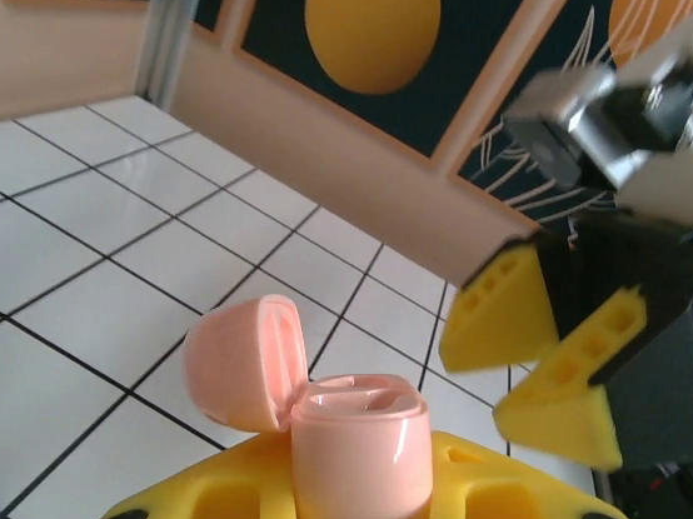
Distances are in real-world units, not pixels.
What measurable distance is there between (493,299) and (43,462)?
26.6 centimetres

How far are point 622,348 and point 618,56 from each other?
0.552 meters

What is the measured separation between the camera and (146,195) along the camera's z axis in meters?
0.525

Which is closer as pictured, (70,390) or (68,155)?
(70,390)

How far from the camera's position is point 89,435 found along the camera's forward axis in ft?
0.997

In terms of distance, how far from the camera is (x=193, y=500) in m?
0.066

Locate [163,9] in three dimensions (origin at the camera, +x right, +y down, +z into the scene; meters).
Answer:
(-0.248, -0.338, 0.683)

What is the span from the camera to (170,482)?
0.229 feet

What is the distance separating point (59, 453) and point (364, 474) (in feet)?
0.974

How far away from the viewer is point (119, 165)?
0.543m

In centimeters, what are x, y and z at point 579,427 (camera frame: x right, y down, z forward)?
(7.3, 5.2, 15.0)

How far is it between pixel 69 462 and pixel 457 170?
1.832 feet

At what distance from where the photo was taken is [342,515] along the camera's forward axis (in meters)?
0.062

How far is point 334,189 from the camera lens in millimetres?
740

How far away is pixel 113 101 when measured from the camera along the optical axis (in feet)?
2.134

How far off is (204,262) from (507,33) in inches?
17.57

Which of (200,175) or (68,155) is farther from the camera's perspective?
(200,175)

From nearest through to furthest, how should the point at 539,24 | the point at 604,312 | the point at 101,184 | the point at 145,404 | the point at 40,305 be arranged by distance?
the point at 604,312, the point at 145,404, the point at 40,305, the point at 101,184, the point at 539,24

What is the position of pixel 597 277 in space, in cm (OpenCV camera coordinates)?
(11.1, 0.8, 21.4)

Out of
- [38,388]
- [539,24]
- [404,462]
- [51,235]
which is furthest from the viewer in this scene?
[539,24]

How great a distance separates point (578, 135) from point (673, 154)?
0.102 ft

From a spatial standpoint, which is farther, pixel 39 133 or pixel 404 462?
pixel 39 133

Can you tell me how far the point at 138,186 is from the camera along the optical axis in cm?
52.9
